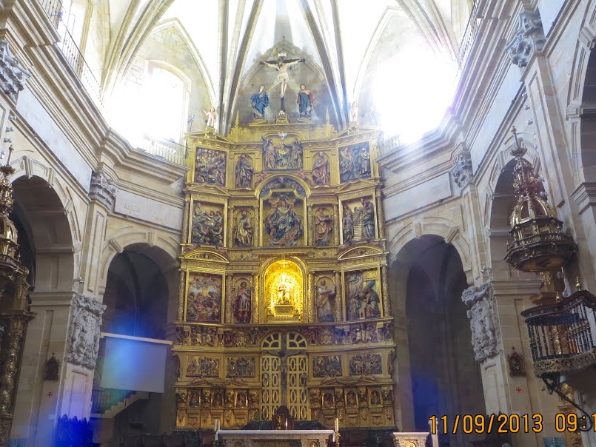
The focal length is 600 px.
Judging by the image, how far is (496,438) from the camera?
12.5 metres

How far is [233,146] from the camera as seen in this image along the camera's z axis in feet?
65.0

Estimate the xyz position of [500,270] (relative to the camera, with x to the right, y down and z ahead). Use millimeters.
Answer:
(4451, 1037, 13344)

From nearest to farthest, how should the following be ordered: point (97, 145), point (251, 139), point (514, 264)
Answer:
point (514, 264), point (97, 145), point (251, 139)

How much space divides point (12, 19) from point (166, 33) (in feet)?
30.9

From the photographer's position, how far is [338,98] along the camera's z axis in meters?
20.6

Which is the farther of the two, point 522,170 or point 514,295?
point 514,295

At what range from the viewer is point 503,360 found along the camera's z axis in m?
12.7

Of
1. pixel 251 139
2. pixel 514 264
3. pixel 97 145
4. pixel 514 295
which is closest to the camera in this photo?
pixel 514 264

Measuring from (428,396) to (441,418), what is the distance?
93 centimetres

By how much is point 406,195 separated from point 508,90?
601 centimetres

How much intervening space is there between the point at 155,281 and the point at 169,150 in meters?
4.35

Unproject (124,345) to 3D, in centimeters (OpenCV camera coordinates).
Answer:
(-474, 332, 1610)

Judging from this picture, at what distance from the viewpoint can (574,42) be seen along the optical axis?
8.84 m

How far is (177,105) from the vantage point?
66.3ft

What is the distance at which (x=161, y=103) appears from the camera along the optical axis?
19.8 m

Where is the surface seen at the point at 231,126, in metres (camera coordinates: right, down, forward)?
(-2.31, -3.37, 20.60)

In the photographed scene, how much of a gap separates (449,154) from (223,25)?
29.7ft

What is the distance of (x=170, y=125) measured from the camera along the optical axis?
19812mm

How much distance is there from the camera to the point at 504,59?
12004mm

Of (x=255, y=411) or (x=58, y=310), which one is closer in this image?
(x=58, y=310)

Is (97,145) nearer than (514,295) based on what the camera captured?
No

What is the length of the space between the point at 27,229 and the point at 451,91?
12.0m
